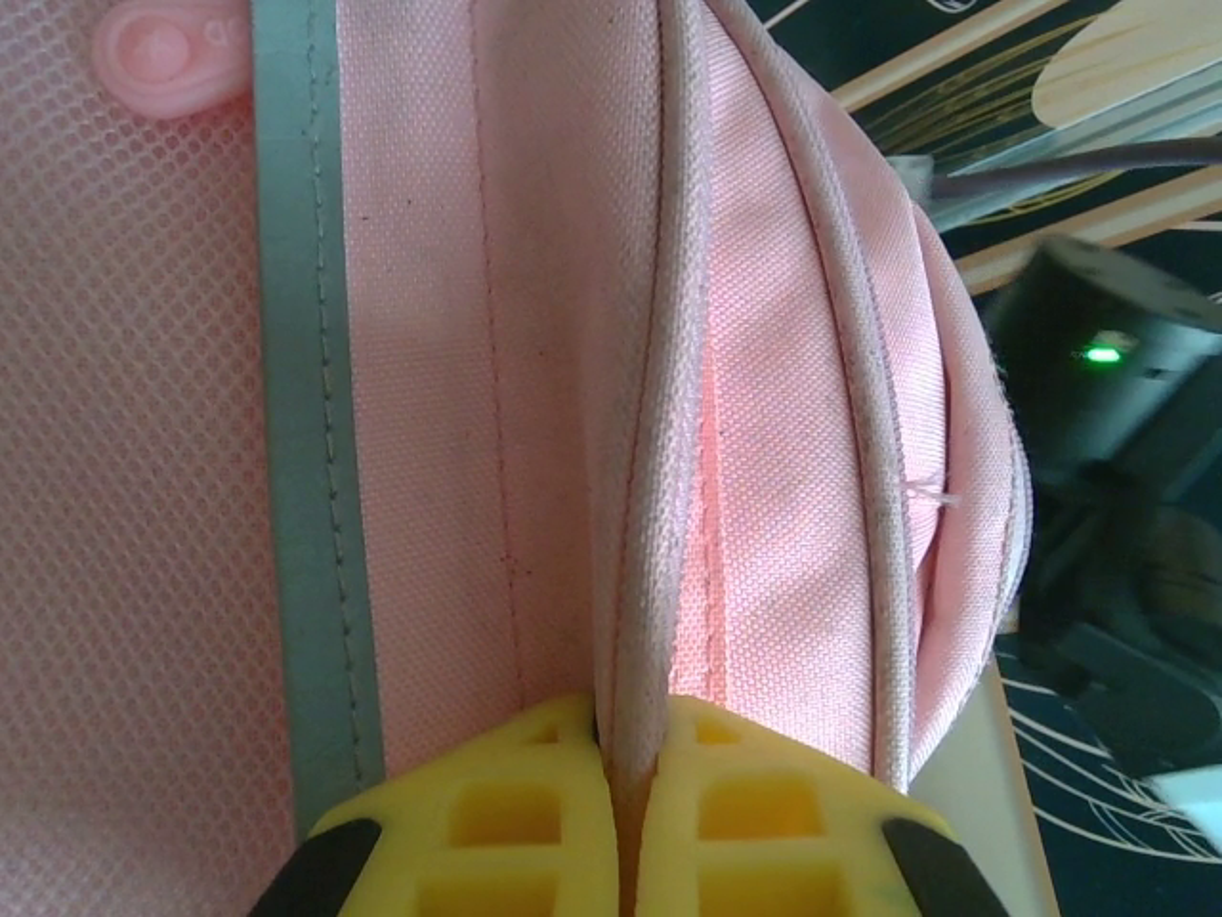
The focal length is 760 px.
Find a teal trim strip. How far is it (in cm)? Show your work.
Location: (308, 363)
Edge pixels: (268, 418), (352, 412)
Span in the image = sqrt((352 - 268)**2 + (418 - 412)**2) = 84 px
Real span ~ 1.1 cm
Depth = focal length * real span / span in the image = 760 * 1.1 / 84 = 10.0 cm
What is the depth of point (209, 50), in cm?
11.2
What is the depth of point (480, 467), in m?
0.115
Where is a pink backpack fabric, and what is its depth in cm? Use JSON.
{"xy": [617, 386], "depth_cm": 9.6}
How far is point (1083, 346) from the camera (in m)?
0.208
